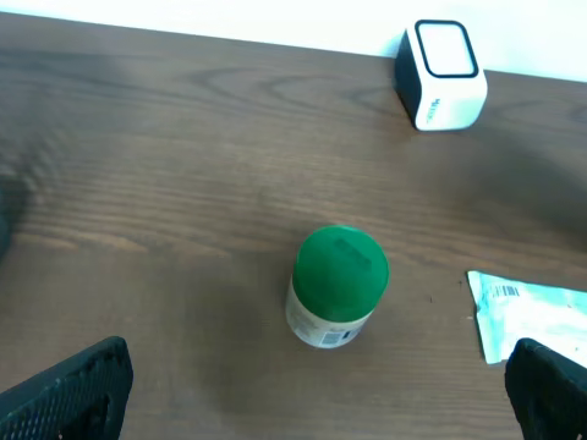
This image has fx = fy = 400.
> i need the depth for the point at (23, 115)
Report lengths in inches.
17.0 inches.
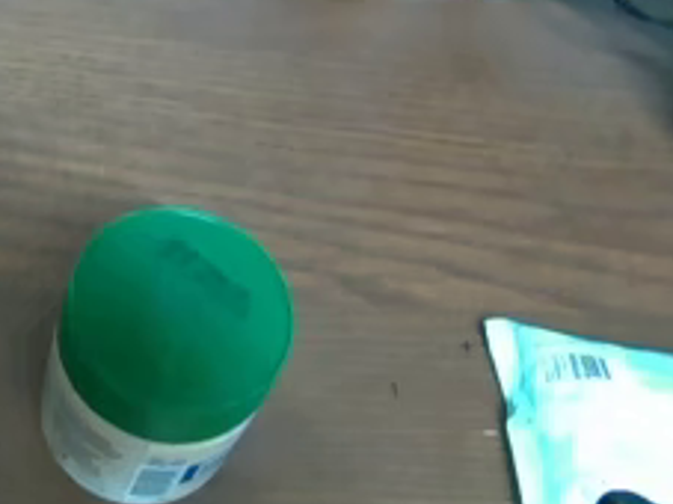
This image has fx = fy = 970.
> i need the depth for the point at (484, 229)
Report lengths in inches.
17.0 inches.
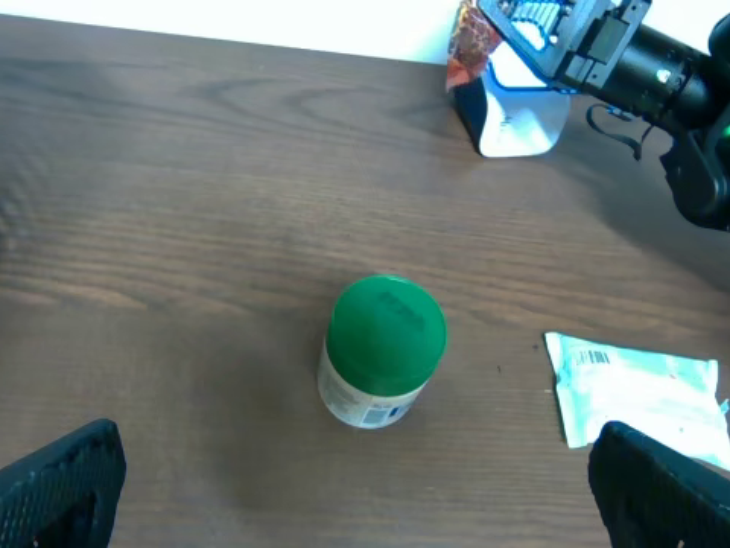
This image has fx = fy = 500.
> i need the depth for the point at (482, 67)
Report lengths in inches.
15.5 inches.
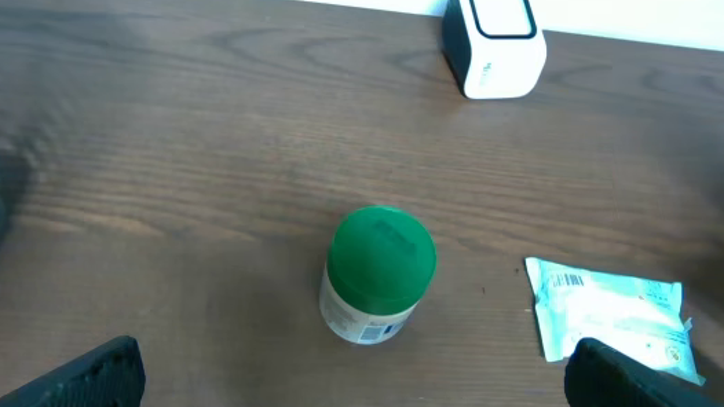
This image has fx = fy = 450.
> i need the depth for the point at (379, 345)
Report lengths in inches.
12.7 inches.
